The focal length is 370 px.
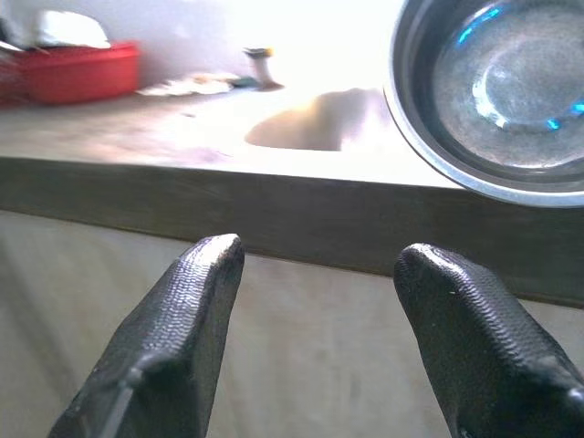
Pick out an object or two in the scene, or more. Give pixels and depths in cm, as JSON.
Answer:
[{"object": "held bowl", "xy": [502, 90], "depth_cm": 17.8}]

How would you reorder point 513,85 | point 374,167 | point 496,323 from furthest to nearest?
point 374,167 → point 513,85 → point 496,323

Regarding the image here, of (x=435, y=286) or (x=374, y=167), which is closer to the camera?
(x=435, y=286)

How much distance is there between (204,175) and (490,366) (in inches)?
12.45

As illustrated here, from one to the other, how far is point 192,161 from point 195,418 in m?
0.326

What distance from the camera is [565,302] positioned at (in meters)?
0.250

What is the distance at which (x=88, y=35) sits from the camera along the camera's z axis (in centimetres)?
84.3

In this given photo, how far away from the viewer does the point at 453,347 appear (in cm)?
7.2

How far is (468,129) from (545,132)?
3.3 centimetres

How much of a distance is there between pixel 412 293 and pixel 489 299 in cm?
2.7

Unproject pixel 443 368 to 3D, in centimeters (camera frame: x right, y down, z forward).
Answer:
(3.1, 3.1, 7.6)

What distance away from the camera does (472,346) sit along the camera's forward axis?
66mm

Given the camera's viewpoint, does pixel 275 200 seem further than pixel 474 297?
Yes

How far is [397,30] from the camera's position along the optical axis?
0.538ft

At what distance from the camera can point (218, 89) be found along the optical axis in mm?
823

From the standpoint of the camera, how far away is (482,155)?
17.8 centimetres

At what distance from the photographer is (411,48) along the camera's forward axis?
0.567ft

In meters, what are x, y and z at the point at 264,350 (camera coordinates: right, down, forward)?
(-0.039, 0.172, 0.477)
